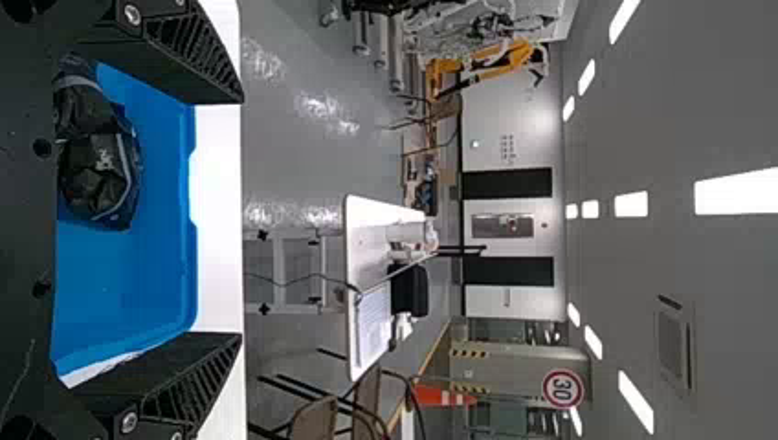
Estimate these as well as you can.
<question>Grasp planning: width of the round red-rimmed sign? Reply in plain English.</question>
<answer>Best guess: 0.45 m.</answer>
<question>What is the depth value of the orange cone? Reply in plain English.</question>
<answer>Depth: 4.70 m.</answer>
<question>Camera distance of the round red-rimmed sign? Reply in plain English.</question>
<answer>It's 4.53 m away.</answer>
